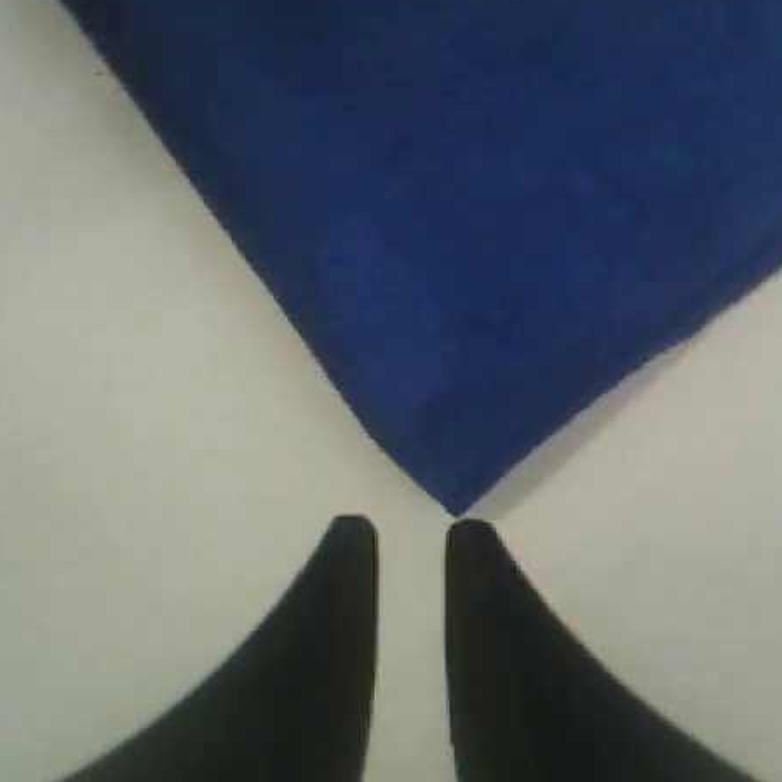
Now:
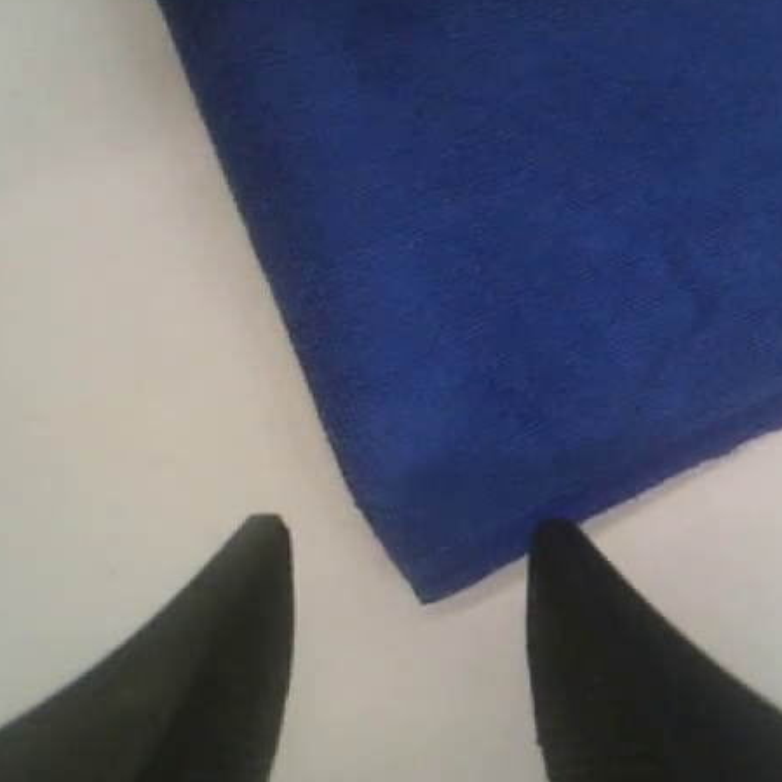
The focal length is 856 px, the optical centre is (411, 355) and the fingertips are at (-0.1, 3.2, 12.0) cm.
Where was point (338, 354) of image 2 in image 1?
[332, 324]
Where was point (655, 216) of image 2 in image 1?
[579, 142]
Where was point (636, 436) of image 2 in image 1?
[605, 334]
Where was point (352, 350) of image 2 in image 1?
[343, 318]
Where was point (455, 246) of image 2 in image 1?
[409, 210]
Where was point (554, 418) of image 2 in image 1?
[531, 334]
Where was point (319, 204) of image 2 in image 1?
[289, 203]
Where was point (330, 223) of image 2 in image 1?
[301, 217]
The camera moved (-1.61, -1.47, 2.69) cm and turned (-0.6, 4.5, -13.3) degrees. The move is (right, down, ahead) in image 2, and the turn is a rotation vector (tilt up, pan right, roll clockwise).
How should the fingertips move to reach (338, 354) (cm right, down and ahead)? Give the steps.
Same point in image 1: (332, 324)
Lens distortion: small
With the camera's turn undone = (332, 324) rotated by (0.6, -4.5, 13.3) degrees = (275, 289)
Disparity in y = 289 - 354 = -65 px
Pixels from centre = 289 - 355 = -66 px
Depth = (focal length · move down - pixels from centre · move ahead) / disparity = (856 · (-1.47) - (-66) · 2.69) / (-65) = (-1258.32 - (-177.54)) / (-65) = -1080.78 / (-65) = 16.6 cm
Right of the camera = (x - centre x) · depth / focal length = (338 - 411) · 16.6 / 856 = -1.4 cm
Down from the camera = (y - centre y) · depth / focal length = (354 - 355) · 16.6 / 856 = 0.0 cm
Offset = (right, down, depth) - fingertips = (-1.4, 0.0, 16.6) - (-0.1, 3.2, 12.0) = (-1.3, -3.2, 4.6) cm
If I closed now, would that point be between the fingertips? no
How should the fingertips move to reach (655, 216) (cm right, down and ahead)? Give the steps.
Same point in image 1: (579, 142)
Lens distortion: small
With the camera's turn undone = (579, 142) rotated by (0.6, -4.5, 13.3) degrees = (556, 172)
Disparity in x = 556 - 655 = -99 px
Pixels from centre = 556 - 411 = 145 px
Depth = (focal length · move right - pixels from centre · move ahead) / disparity = (856 · (-1.61) - 145 · 2.69) / (-99) = (-1378.16 - 390.05) / (-99) = -1768.21 / (-99) = 17.9 cm
Right of the camera = (x - centre x) · depth / focal length = (655 - 411) · 17.9 / 856 = 5.1 cm
Down from the camera = (y - centre y) · depth / focal length = (216 - 355) · 17.9 / 856 = -2.9 cm
Offset = (right, down, depth) - fingertips = (5.1, -2.9, 17.9) - (-0.1, 3.2, 12.0) = (5.2, -6.1, 5.9) cm
If I closed now, would that point be between the fingertips? no
